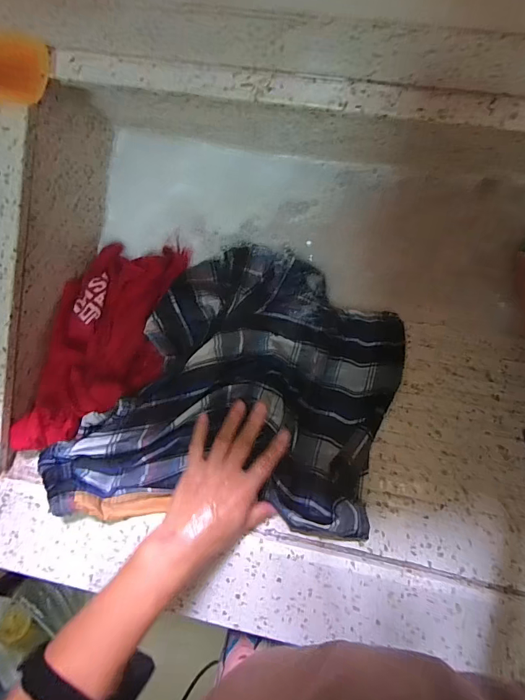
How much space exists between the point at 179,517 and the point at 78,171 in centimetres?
43.6

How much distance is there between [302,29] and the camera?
0.296 meters

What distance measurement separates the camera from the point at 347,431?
1.525 ft

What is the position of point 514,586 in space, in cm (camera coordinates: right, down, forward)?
(25.8, 24.2, 39.2)

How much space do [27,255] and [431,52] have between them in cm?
43.6

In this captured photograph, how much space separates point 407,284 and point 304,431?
0.250 metres

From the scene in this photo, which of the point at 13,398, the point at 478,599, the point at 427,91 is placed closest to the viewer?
the point at 427,91

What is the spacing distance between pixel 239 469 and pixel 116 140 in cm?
47.8

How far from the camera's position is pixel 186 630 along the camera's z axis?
32.47 inches

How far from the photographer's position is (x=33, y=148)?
40.9 cm

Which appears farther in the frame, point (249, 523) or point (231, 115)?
point (231, 115)

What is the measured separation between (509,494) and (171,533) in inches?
14.62

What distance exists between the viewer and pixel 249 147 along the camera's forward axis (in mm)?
518

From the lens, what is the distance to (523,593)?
1.276 ft

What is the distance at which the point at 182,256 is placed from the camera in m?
0.556

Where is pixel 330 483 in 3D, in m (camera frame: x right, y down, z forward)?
(0.078, 0.153, 0.438)

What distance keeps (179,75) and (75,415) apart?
0.381 metres

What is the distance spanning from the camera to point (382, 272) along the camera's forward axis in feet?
1.735

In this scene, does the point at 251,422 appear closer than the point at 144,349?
Yes

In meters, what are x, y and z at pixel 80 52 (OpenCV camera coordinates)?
(-0.177, -0.289, 0.373)

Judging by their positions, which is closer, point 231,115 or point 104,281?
point 231,115

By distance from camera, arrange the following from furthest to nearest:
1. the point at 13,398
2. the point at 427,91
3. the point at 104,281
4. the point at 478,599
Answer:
the point at 104,281 > the point at 13,398 > the point at 478,599 > the point at 427,91

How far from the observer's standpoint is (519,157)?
1.493 feet
